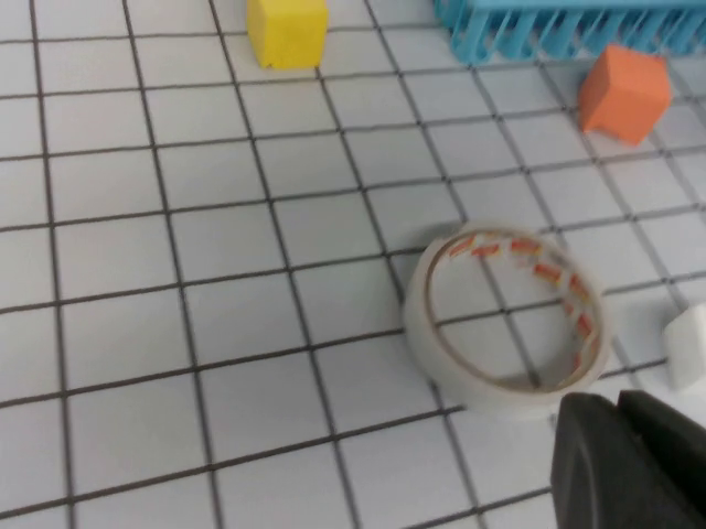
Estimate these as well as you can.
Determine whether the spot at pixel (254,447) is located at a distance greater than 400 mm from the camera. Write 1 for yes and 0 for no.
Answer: 0
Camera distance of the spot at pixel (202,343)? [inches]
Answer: 11 in.
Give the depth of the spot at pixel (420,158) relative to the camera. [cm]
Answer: 39 cm.
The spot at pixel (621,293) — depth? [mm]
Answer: 361 mm.
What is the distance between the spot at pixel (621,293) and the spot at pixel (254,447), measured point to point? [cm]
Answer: 21 cm.
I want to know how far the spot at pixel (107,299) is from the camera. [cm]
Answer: 29 cm.
